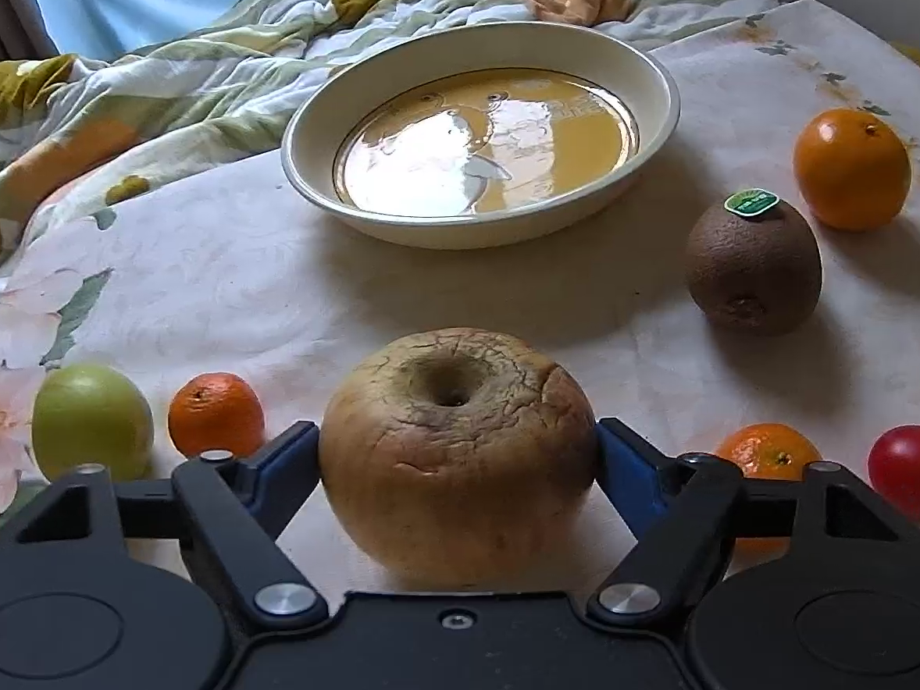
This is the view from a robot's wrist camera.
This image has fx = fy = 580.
Sweeping upward from the bottom border of the picture, would the kiwi be reached before the wrinkled brown apple?
=> no
Reading across the image the way English is read, which one comes later, the wrinkled brown apple or the kiwi?
=> the kiwi
Which appears later when sweeping across the photo from right to left, the wrinkled brown apple or the kiwi?
=> the wrinkled brown apple
If the items were listed from top to bottom as they appear in the image, would the wrinkled brown apple come before the kiwi?
=> no
